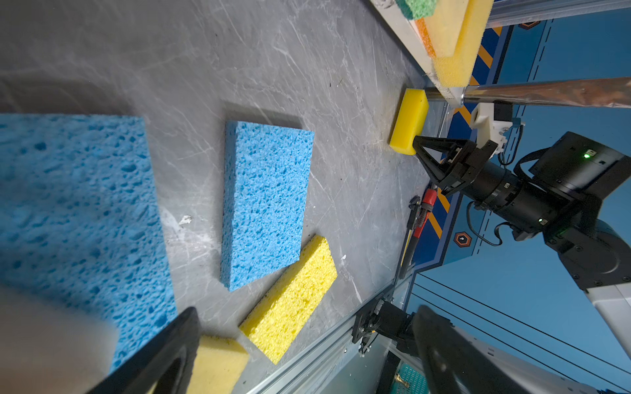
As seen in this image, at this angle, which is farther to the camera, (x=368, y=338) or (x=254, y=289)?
(x=368, y=338)

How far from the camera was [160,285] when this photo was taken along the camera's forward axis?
0.115m

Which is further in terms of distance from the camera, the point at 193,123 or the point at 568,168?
the point at 568,168

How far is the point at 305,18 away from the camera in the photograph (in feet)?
0.584

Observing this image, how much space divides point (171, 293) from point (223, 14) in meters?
0.154

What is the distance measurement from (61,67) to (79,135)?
0.030 meters

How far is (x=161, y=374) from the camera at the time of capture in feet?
0.229

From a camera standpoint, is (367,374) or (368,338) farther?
(367,374)

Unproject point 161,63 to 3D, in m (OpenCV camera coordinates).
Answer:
(-0.077, -0.065, 0.118)

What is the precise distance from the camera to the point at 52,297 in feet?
0.295

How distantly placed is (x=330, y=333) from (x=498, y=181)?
1.110 feet

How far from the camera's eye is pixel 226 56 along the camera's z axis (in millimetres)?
141

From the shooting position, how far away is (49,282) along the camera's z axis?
0.292 feet

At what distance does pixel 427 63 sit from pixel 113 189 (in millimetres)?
290

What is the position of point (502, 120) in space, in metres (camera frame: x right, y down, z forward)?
(0.295, -0.102, 0.332)

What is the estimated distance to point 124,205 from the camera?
0.102 m

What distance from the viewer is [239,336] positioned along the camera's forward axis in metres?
0.212

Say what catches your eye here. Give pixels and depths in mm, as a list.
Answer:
- blue sponge (267, 204): 175 mm
